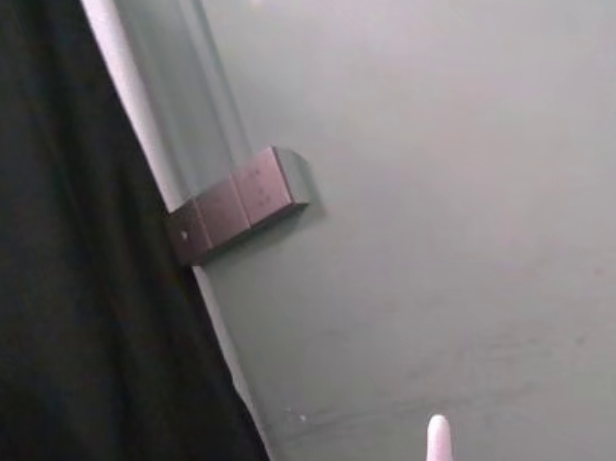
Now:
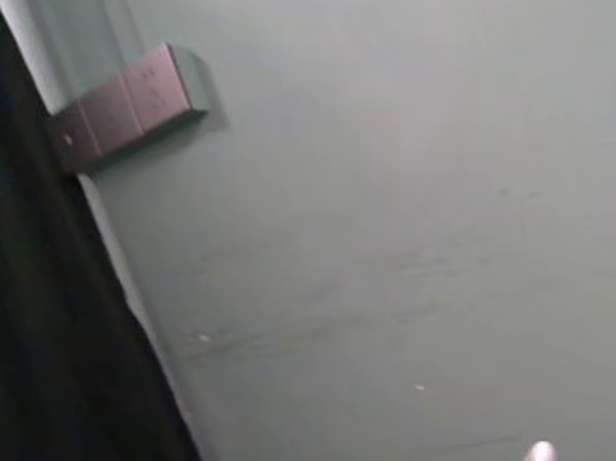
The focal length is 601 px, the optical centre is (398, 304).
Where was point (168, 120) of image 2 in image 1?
[272, 215]
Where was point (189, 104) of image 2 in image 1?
[291, 199]
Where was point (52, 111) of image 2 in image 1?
[171, 210]
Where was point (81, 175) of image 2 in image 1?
[195, 267]
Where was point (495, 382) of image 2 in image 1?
out of view
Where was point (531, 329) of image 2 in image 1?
out of view
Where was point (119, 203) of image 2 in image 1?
[227, 290]
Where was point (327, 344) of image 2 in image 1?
[422, 424]
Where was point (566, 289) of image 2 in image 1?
out of view
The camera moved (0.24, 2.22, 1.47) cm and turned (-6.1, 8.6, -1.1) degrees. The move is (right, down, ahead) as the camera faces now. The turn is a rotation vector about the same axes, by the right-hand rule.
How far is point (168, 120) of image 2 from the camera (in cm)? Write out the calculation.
In image 1: (272, 215)
Lens distortion: small
Without the rotation = (272, 215) rotated by (6.1, -8.6, 1.1) degrees = (172, 139)
Parallax in y = 139 - 120 = 19 px
Pixels from centre = 139 - 304 = -165 px
Depth = (focal length · move down - pixels from centre · move ahead) / parallax = (601 · 2.22 - (-165) · 1.47) / 19 = (1334.22 - (-242.55)) / 19 = 1576.77 / 19 = 83.0 cm
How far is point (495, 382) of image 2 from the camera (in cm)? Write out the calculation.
In image 1: out of view, so can't triangulate
Depth by eye ≈ 76.0 cm
